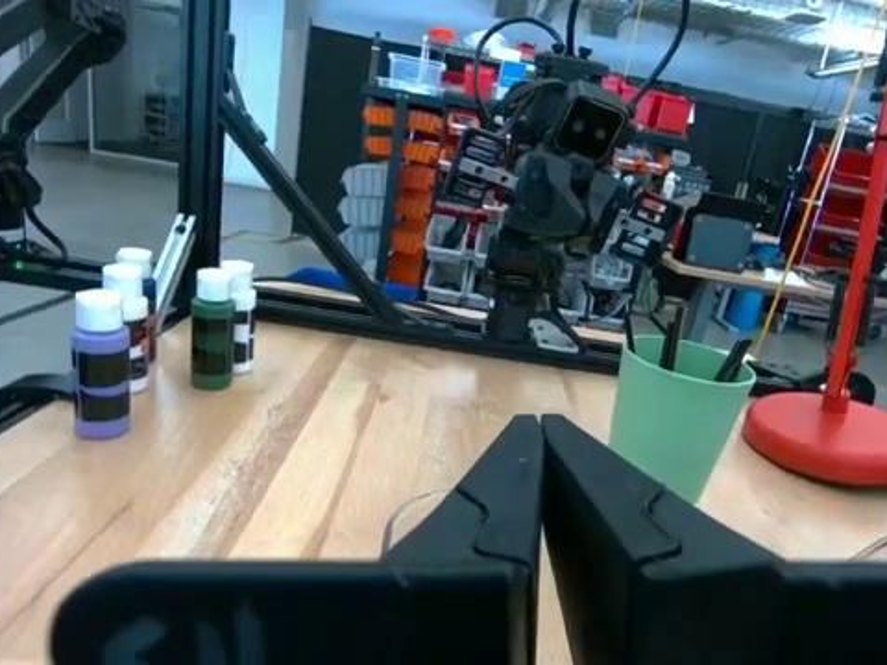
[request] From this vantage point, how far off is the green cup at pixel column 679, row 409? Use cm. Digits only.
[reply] 36
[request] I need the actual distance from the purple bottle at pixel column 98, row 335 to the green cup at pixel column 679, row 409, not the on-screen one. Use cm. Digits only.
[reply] 37
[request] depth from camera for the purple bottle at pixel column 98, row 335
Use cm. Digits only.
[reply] 38
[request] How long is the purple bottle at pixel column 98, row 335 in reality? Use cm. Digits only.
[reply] 10
